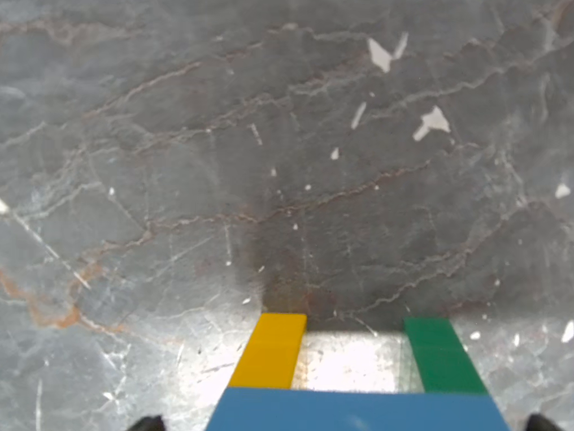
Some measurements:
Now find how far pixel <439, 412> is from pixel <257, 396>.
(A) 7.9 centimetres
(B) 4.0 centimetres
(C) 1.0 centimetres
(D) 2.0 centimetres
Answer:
(B) 4.0 centimetres
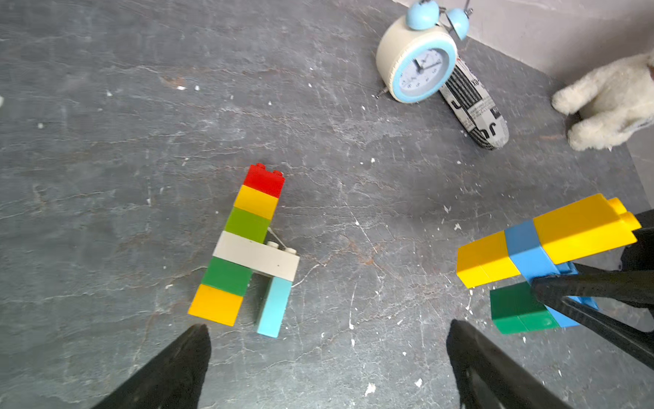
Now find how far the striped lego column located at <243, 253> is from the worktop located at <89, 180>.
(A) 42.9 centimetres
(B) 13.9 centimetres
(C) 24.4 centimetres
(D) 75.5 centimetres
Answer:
(B) 13.9 centimetres
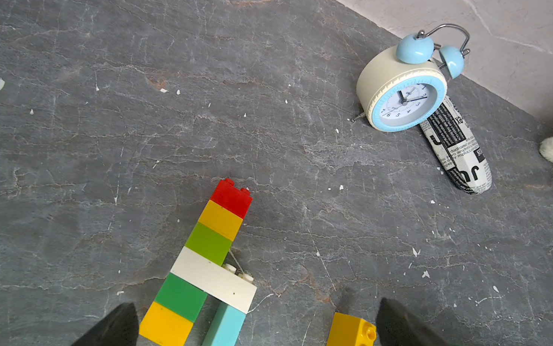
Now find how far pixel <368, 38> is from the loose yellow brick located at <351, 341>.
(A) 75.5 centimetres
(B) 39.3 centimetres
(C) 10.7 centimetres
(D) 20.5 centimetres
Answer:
(B) 39.3 centimetres
